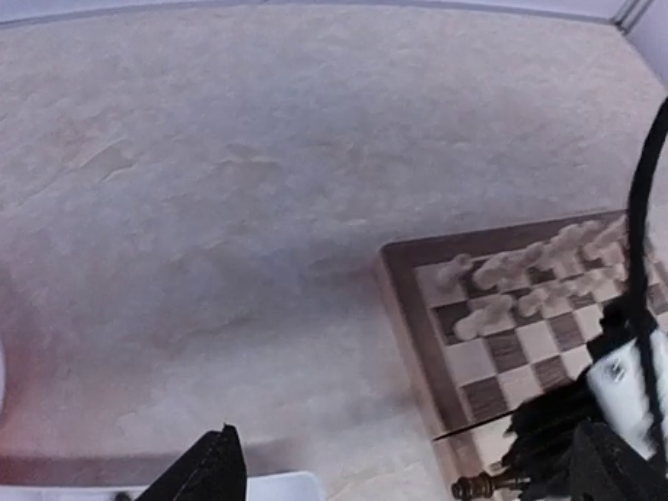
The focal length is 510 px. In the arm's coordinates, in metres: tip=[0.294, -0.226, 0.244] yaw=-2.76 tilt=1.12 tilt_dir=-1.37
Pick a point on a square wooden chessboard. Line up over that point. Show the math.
Square wooden chessboard: pixel (477, 369)
Spot straight below the gripper: (276, 499)
Offset right in the picture ≈ 0.129 m
Offset up in the picture ≈ 0.093 m
Picture right, in the arm's axes = (cos(yaw), sin(yaw)) = (cos(-2.76), sin(-2.76)) = (-0.928, -0.372)
Picture up, in the arm's axes = (-sin(yaw), cos(yaw)) = (0.372, -0.928)
Move = offset right · picture right + offset up · picture up = 0.129 · (-0.928, -0.372) + 0.093 · (0.372, -0.928) = (-0.085, -0.134) m
Target = tip + move = (0.294, -0.226) + (-0.085, -0.134) = (0.209, -0.360) m
Length of the move = √((-0.085)² + (-0.134)²) = 0.159 m
Lined up already (within 0.02 m)? 0.159 ≥ 0.02, so no
